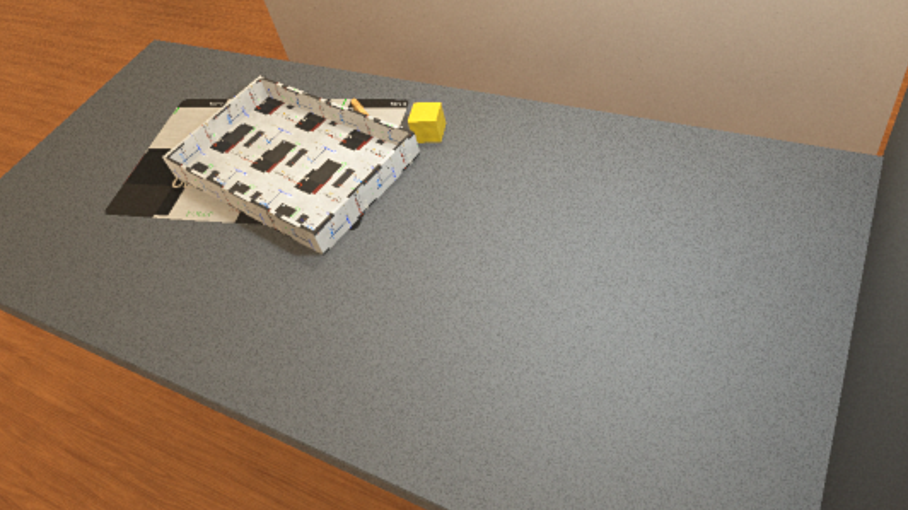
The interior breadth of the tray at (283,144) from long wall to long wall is 18.8 cm.
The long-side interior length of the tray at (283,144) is 29.9 cm.
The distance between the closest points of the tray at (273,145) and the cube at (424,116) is 1.3 cm.
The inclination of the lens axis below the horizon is 50°.
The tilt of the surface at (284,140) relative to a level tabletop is 0°.
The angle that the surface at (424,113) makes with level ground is 2°.
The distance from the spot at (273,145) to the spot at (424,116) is 23.4 cm.
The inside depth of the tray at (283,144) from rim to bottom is 3.5 cm.
